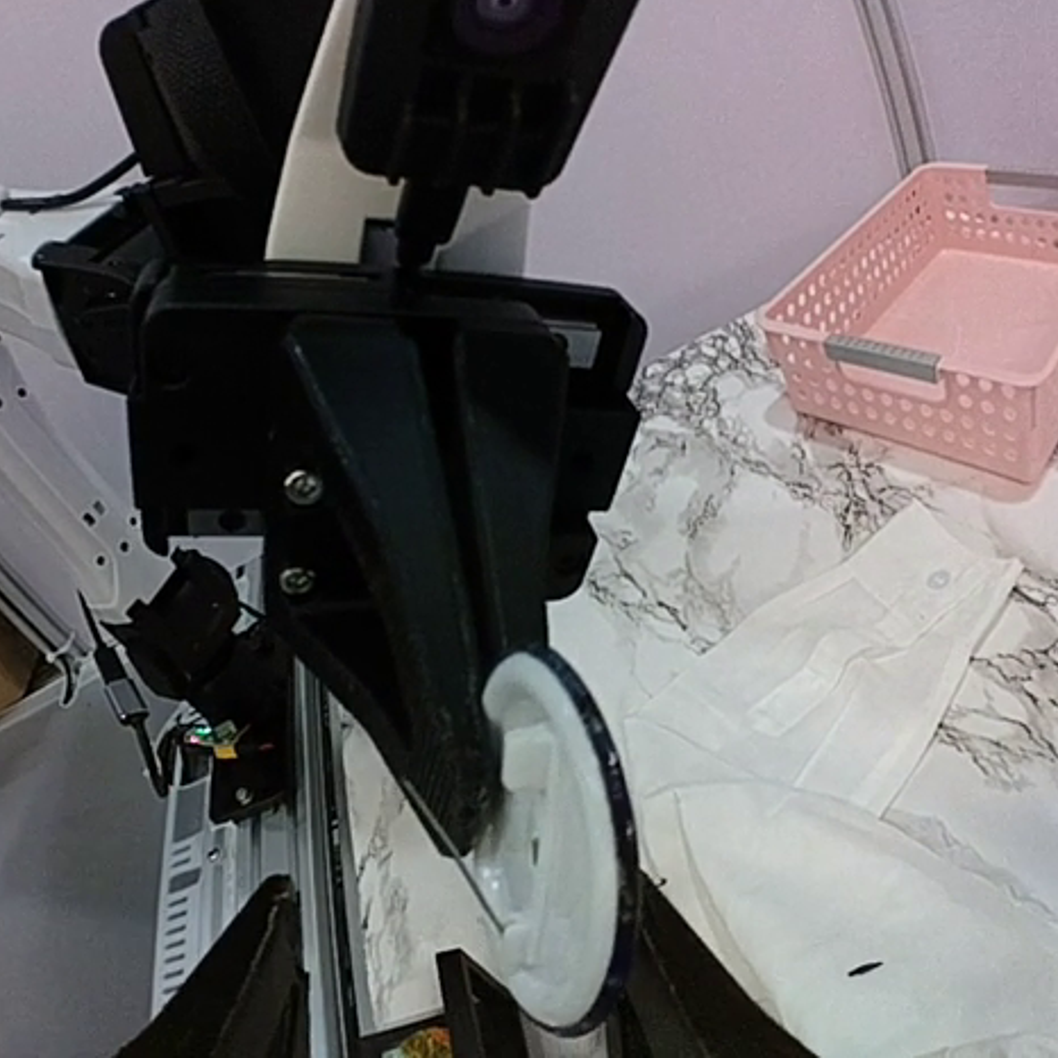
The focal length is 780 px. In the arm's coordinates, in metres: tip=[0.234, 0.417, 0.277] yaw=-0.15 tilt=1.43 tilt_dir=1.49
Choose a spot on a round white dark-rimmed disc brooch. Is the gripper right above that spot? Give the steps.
Round white dark-rimmed disc brooch: pixel (550, 841)
Spot straight below the gripper: below the image
Error right in the image ≈ 0.021 m
Error up in the image ≈ -0.008 m, ignoring height (the point only appears above the landing spot because of the viewpoint)
Image right, in the arm's axes = (cos(yaw), sin(yaw)) = (cos(-0.15), sin(-0.15)) = (0.989, -0.149)
Image up, in the arm's axes = (-sin(yaw), cos(yaw)) = (0.149, 0.989)
Move = error right × image right + error up × image up = 0.021 × (0.989, -0.149) + (-0.008) × (0.149, 0.989) = (0.020, -0.011) m
Goal = tip + move = (0.234, 0.417) + (0.020, -0.011) = (0.254, 0.406) m
Distance to move = √(0.020² + (-0.011)²) = 0.023 m
Lined up (within 0.02 m)? 0.023 ≥ 0.02, so no
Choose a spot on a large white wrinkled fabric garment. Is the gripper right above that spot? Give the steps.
Large white wrinkled fabric garment: pixel (852, 720)
Spot straight below the gripper: below the image
Error right in the image ≈ 0.096 m
Error up in the image ≈ 0.165 m
Image right, in the arm's axes = (cos(yaw), sin(yaw)) = (cos(-0.15), sin(-0.15)) = (0.989, -0.149)
Image up, in the arm's axes = (-sin(yaw), cos(yaw)) = (0.149, 0.989)
Move = error right × image right + error up × image up = 0.096 × (0.989, -0.149) + 0.165 × (0.149, 0.989) = (0.120, 0.149) m
Goal = tip + move = (0.234, 0.417) + (0.120, 0.149) = (0.354, 0.566) m
Distance to move = √(0.120² + 0.149²) = 0.191 m
Lined up (within 0.02 m)? 0.191 ≥ 0.02, so no
